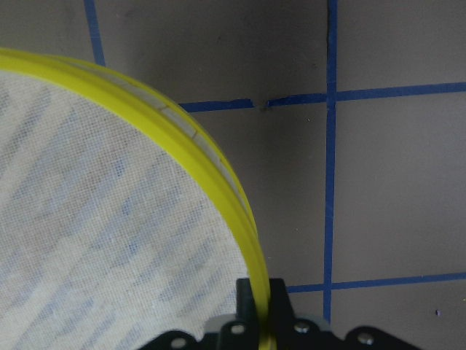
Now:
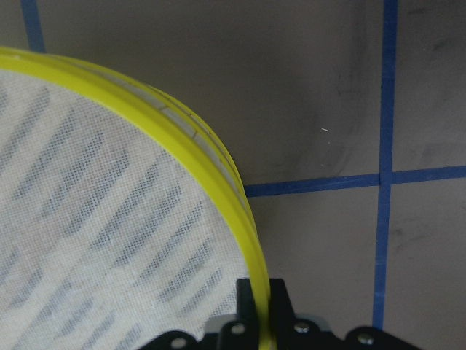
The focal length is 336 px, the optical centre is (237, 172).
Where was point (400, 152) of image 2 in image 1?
hidden
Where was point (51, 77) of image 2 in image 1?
moved
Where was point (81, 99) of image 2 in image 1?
moved
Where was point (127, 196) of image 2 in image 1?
moved
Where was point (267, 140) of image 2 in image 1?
hidden
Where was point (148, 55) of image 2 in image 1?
out of view
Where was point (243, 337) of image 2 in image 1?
on the gripper
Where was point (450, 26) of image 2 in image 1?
out of view
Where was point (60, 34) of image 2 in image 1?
out of view
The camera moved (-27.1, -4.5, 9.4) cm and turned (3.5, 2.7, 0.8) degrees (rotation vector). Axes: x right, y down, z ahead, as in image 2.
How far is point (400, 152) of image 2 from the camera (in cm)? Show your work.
Match in image 1: hidden, so can't triangulate
Estimated depth ≈ 25.9 cm
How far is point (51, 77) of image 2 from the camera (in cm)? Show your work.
Match in image 1: it moved, so can't triangulate
Estimated depth ≈ 11.0 cm
